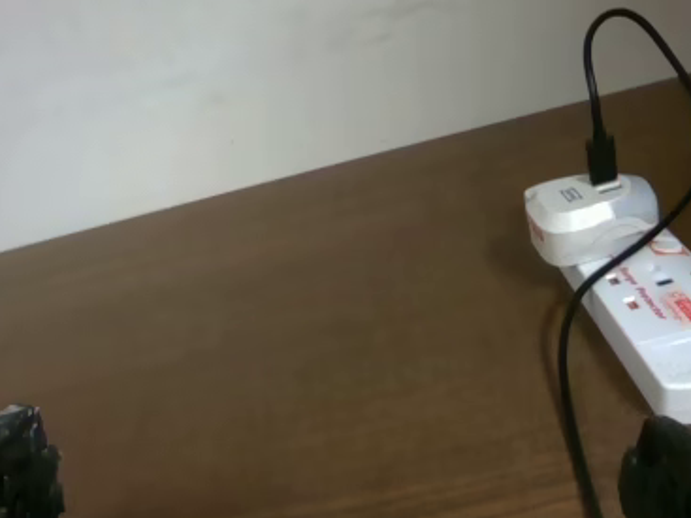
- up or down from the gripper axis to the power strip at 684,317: down
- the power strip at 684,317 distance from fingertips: 26 cm
